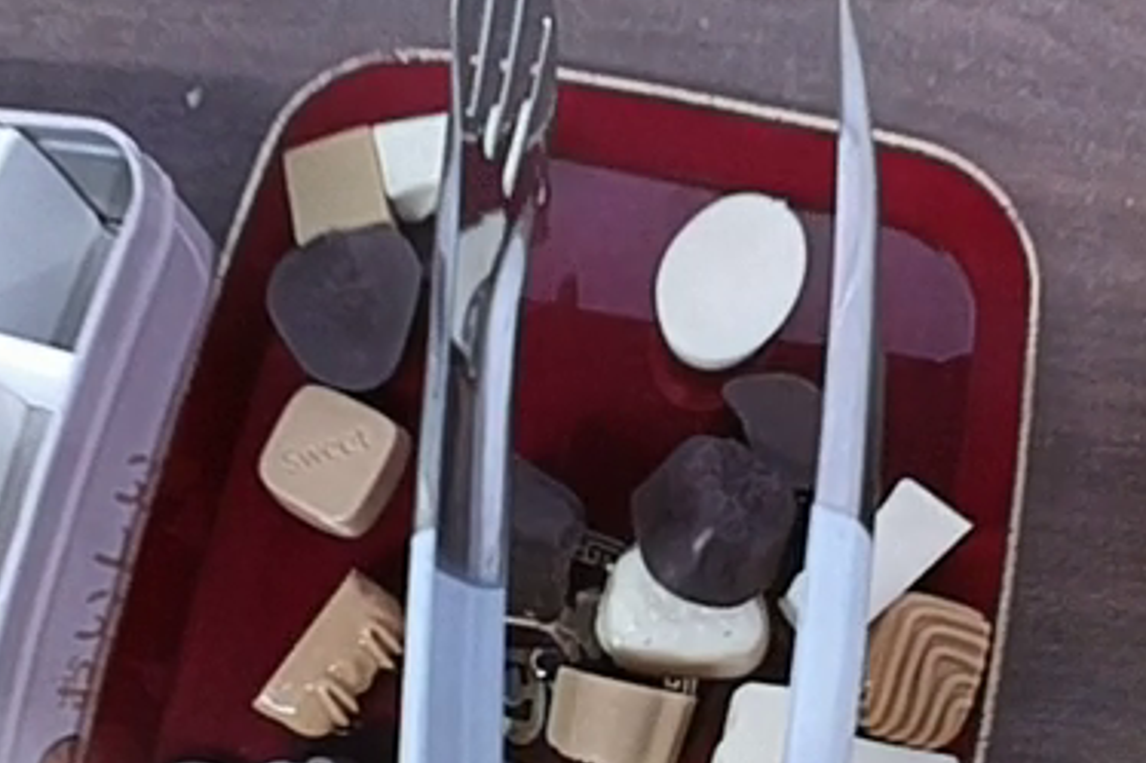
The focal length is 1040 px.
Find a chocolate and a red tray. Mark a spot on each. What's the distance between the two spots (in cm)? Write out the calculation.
Chocolate: at (344, 461), depth ~ 20.1 cm
Red tray: at (988, 265), depth ~ 21.5 cm
Gap in the image plane ~ 14.1 cm
Depth gap = 21.5 - 20.1 = 1.4 cm
Total distance = sqrt(gap in the image plane**2 + depth gap**2) = sqrt(14.1**2 + 1.4**2) = 14.2 cm
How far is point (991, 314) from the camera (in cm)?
21.5
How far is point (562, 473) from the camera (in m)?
0.212
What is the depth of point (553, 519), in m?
0.181
